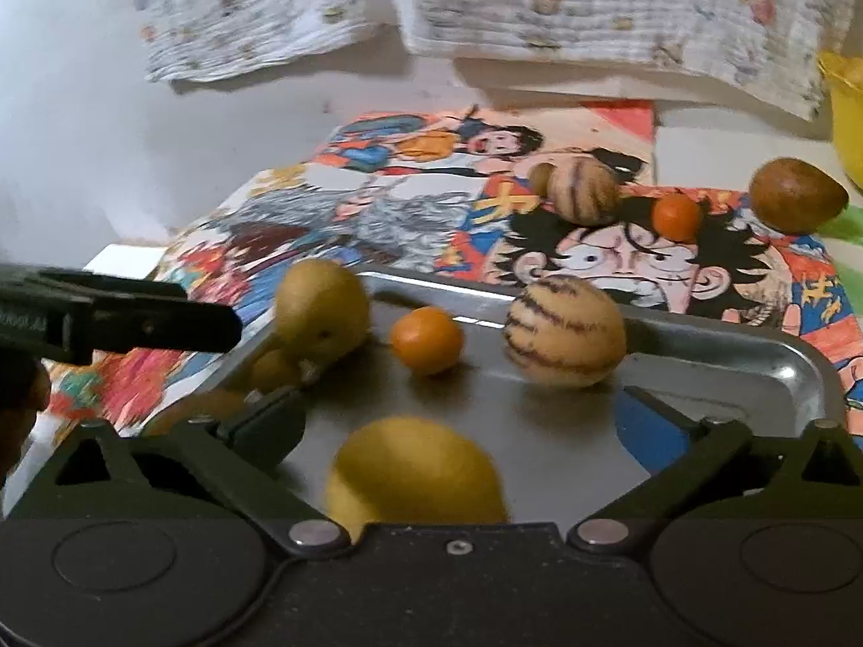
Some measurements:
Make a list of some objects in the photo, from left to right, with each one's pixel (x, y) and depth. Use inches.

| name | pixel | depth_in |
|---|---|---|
| brown avocado-shaped fruit | [271, 370] | 9.2 |
| small orange tangerine | [427, 340] | 9.1 |
| brown avocado-shaped fruit | [539, 176] | 14.7 |
| gray metal tray | [560, 457] | 7.6 |
| striped pepino melon | [561, 331] | 7.7 |
| striped pepino melon | [583, 191] | 12.5 |
| small orange tangerine | [676, 217] | 11.6 |
| brown avocado-shaped fruit | [790, 196] | 10.6 |

